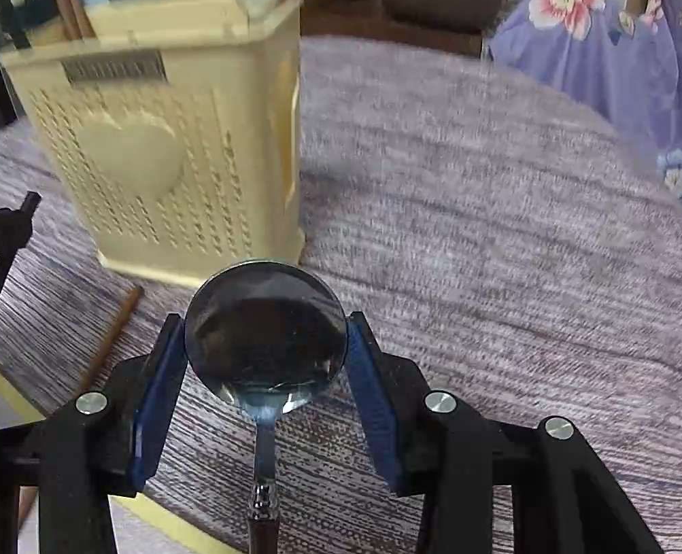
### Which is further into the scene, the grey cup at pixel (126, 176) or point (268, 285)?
Not visible.

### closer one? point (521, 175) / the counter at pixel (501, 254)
The counter at pixel (501, 254).

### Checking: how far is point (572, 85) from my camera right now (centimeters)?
54.6 centimetres.

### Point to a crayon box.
Can't see any crayon box.

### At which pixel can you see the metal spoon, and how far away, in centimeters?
(264, 342), 11.2 centimetres

